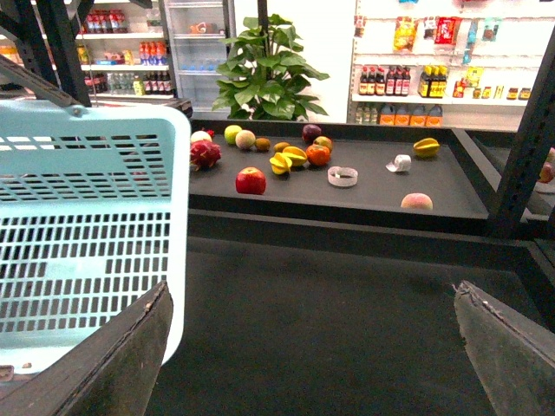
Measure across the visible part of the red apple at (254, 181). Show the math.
Actual size ≈ 9.0 cm
Edges: (236, 181), (265, 181)
Size in the image = 265 - 236 = 29 px
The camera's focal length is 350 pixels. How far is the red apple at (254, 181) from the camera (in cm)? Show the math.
Distance from the camera = focal length · actual size / size in the image = 350 · 9.0 / 29 = 108.6 cm
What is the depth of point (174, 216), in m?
0.370
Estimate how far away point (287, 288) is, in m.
0.723
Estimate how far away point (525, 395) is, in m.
0.076
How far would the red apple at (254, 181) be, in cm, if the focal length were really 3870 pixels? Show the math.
Distance from the camera = focal length · actual size / size in the image = 3870 · 9.0 / 29 = 1201.0 cm
